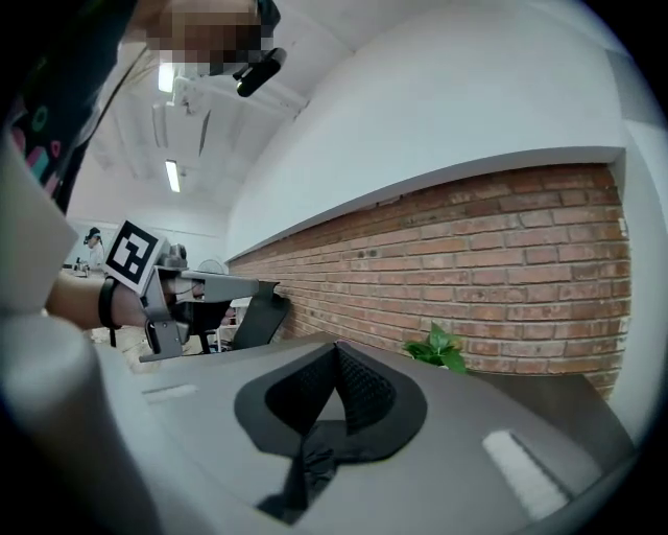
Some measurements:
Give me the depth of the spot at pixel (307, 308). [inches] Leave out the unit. 40.5
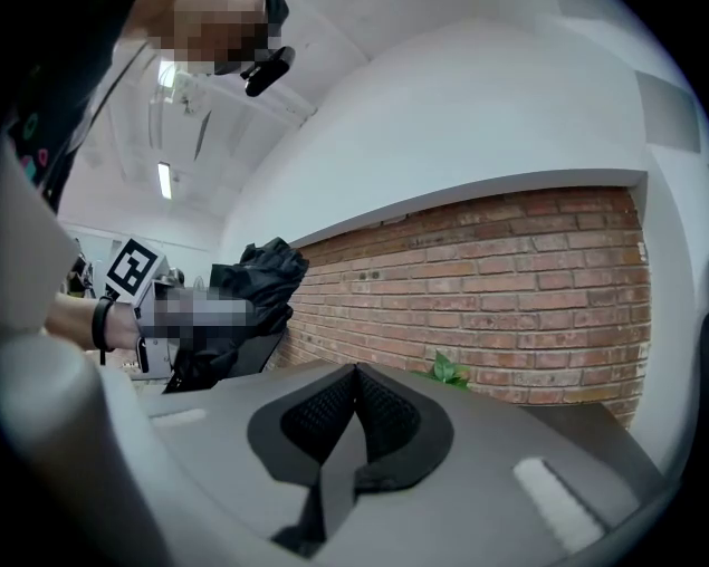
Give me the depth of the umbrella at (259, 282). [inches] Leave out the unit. 7.7
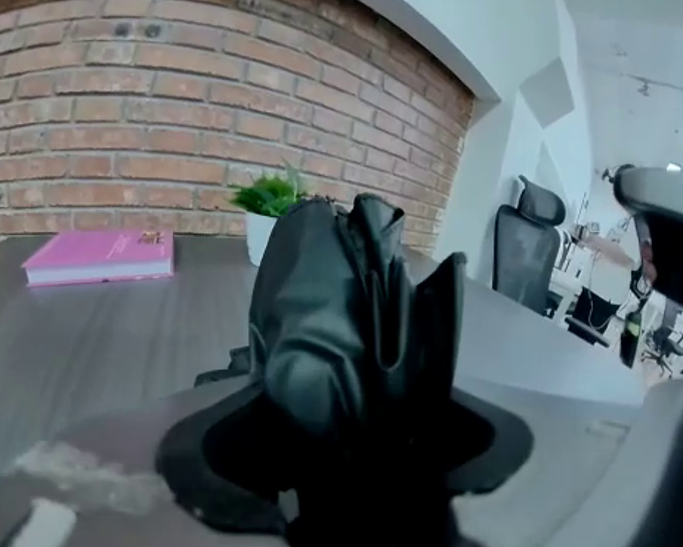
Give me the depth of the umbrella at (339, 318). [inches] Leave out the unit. 3.6
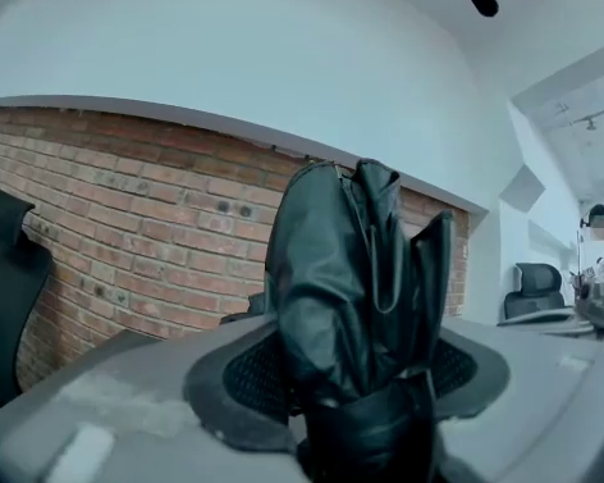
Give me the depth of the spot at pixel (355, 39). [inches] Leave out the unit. 20.8
